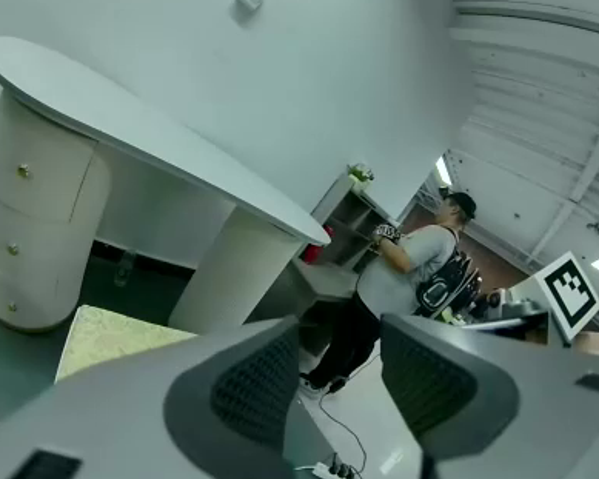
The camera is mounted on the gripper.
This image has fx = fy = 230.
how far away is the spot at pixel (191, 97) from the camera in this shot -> 788 mm
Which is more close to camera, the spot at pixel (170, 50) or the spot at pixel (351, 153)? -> the spot at pixel (170, 50)
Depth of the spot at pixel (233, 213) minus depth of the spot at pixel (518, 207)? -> -1793 mm
